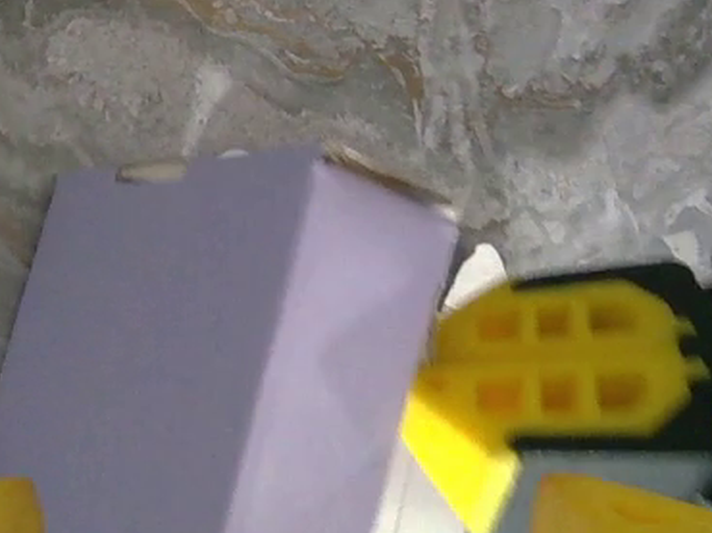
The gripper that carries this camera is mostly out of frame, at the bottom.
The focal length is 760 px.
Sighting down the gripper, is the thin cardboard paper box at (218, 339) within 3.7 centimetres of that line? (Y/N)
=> Y
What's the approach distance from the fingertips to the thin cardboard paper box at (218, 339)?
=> 5.8 centimetres
